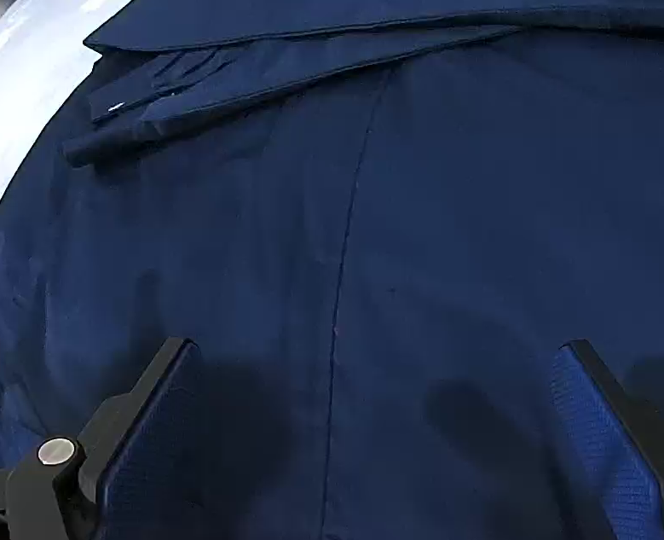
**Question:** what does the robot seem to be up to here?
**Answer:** probably handling or folding a garment

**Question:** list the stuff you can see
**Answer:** dark navy cloth, two gripper fingers, white surface

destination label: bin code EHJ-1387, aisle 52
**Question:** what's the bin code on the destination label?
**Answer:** the bin code is EHJ-1387.

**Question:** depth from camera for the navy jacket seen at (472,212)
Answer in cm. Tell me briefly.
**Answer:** The navy jacket seen at (472,212) sits about 19.0 cm away.

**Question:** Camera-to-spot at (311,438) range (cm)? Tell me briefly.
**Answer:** Somewhere near 18.8 cm.

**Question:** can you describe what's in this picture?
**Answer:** a dark navy piece of fabric, which looks like a garment, fills most of the view, with a seam running down it and a folded flap or strap near the top. the two gripper fingers with blue textured pads reach in from the bottom corners. a bit of a bright white surface shows at the top left.

